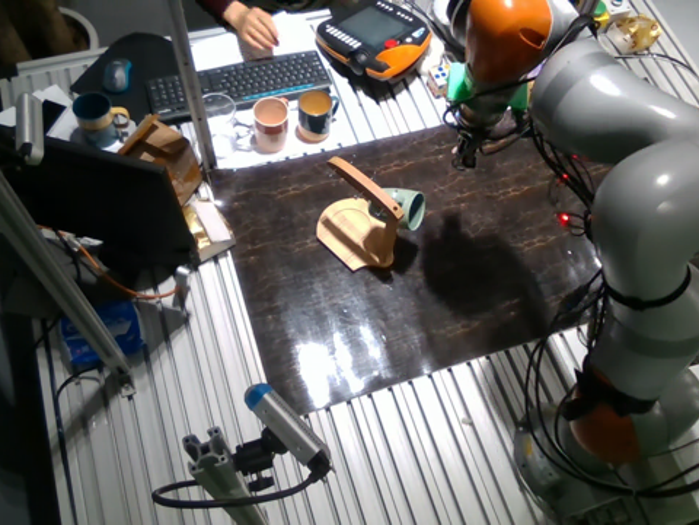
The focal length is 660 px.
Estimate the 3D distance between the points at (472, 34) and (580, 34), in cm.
15.8
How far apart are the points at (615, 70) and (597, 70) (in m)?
0.022
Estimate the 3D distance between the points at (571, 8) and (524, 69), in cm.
11.0
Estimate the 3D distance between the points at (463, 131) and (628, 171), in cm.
49.6
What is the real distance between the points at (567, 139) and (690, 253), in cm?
21.8
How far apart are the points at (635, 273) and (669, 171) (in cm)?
12.3
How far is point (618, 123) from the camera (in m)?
0.832
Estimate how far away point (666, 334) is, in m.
0.843
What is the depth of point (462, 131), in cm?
121.5
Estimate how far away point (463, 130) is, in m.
1.210
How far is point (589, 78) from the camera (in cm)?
84.4
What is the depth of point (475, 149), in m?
1.237
